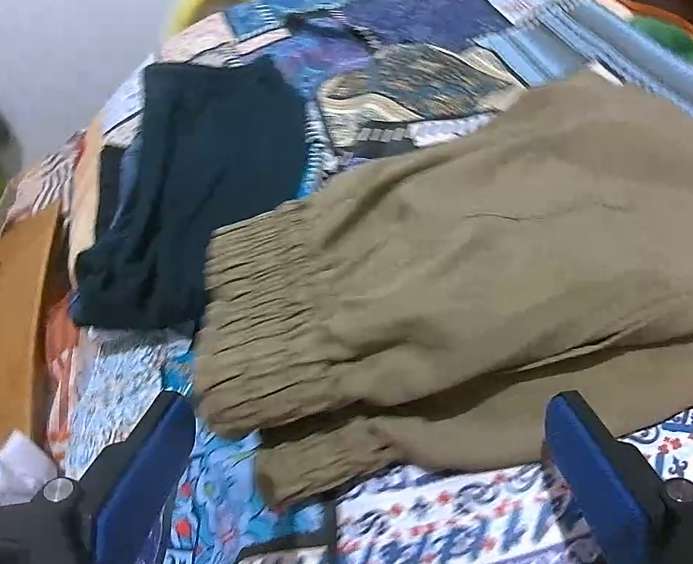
Operator: am i right that point (3, 175) is further from camera than point (298, 164)
(yes/no)
Robot: Yes.
Operator: Is the camera more than 70 centimeters away from point (456, 118)? (yes/no)
Robot: No.
Operator: How much is the distance from point (155, 484) to point (456, 118) in centimeters? A rough figure will do.
Robot: 36 centimeters.
Operator: How much distance separates the camera from point (9, 406) in centimeters? A rough figure will do.
Robot: 40 centimeters.
Operator: Point (155, 484) vs point (94, 172), which is nearer the lens?
Robot: Point (155, 484).
Operator: Estimate, in the real 3D scene, the distance from point (298, 164) to point (3, 175). Measure in centimeters. A rough figure will do.
Robot: 160 centimeters.
Operator: Compute the depth of point (413, 13) in camera coordinates. Measure in centimeters. A rough figure will do.
Robot: 57 centimeters.
